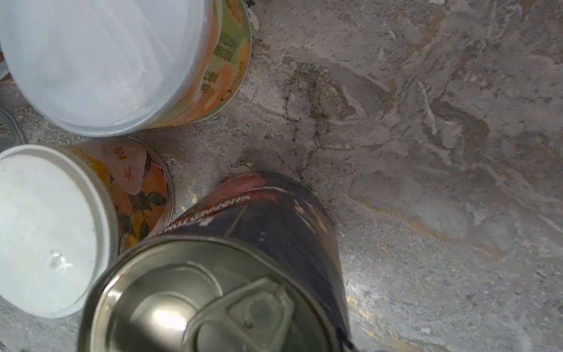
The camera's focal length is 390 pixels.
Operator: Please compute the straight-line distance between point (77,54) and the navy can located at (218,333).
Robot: 8.8 cm
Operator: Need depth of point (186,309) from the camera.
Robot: 9.8 cm
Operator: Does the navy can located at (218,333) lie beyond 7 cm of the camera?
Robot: yes
